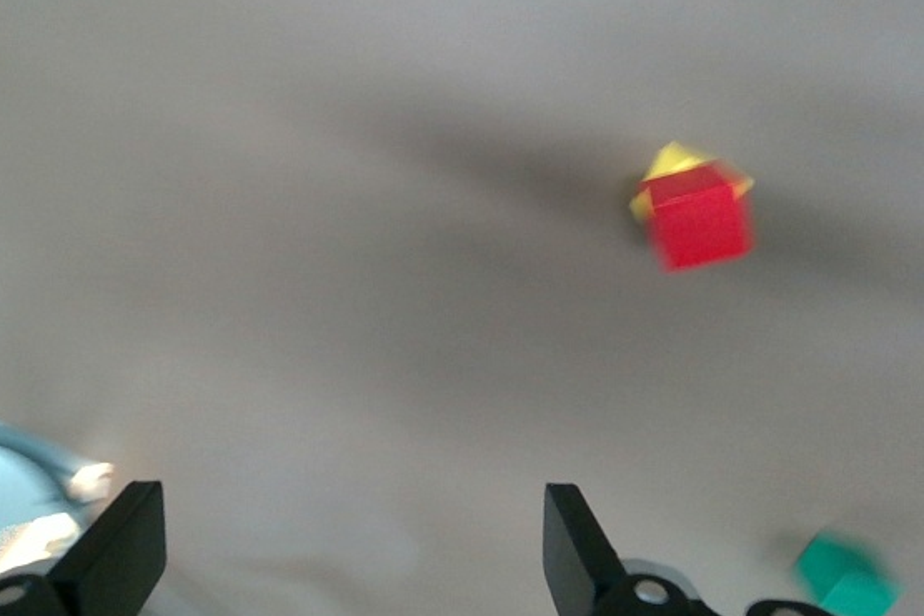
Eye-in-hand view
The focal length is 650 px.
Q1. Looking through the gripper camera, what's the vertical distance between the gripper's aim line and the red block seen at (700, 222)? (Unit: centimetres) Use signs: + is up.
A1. 6

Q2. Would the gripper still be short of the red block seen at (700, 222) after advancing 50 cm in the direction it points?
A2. No

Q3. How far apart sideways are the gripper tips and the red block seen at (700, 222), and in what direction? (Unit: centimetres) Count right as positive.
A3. 19

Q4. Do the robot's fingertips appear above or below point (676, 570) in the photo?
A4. Above

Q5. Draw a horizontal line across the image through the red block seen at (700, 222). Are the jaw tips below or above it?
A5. Below

